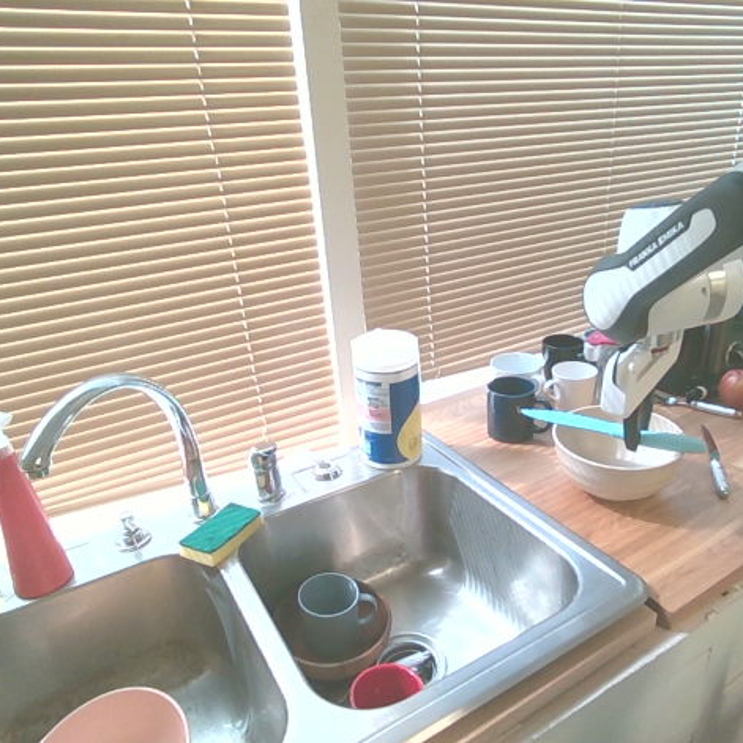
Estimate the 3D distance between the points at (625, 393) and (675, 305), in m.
0.152
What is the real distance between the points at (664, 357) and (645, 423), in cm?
10.3
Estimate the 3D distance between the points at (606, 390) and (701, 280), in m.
0.186
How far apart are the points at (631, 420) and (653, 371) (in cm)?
7.5
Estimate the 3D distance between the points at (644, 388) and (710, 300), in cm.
18.6
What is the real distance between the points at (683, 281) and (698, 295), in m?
0.094
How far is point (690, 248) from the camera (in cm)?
55.5
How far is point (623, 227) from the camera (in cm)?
76.0
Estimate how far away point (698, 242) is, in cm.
54.6
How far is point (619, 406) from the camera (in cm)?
78.9
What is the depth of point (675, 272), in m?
0.576
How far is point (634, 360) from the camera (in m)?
0.779
